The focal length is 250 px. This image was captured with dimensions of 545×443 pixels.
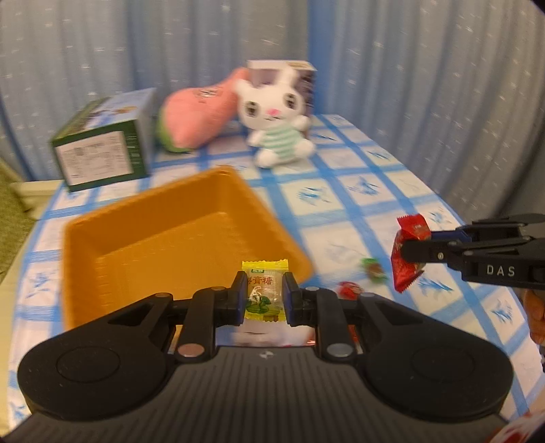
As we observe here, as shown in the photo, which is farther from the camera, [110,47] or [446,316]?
[110,47]

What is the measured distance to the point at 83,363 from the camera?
0.148 feet

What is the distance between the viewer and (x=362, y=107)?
2.360ft

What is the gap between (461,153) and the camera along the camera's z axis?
81.3 centimetres

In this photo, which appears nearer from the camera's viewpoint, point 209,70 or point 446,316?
point 446,316

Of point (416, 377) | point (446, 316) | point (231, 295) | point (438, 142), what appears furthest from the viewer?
point (438, 142)

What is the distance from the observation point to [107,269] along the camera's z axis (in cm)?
30.6

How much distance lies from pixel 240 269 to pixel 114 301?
0.175 metres

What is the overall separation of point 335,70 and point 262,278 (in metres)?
0.741

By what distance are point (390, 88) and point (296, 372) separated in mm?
844

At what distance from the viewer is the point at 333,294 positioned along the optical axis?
4.03 inches

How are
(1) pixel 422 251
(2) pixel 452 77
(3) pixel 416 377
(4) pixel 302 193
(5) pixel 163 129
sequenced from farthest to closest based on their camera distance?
1. (2) pixel 452 77
2. (5) pixel 163 129
3. (4) pixel 302 193
4. (1) pixel 422 251
5. (3) pixel 416 377

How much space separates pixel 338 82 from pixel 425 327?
0.793 m

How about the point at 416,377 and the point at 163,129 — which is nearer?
the point at 416,377

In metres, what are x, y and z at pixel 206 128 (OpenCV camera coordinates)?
(-0.126, -0.183, 0.502)

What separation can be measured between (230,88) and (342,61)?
15.68 inches

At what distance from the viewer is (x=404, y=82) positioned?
2.091 feet

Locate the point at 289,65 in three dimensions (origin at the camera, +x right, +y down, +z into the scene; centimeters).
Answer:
(4.9, -31.4, 46.5)

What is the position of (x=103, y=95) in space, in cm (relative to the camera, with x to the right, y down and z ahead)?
(-53.6, -39.4, 64.2)

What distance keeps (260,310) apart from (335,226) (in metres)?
0.276

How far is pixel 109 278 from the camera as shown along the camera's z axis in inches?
11.65

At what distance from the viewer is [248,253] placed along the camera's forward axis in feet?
1.123

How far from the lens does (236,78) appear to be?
47.0 cm
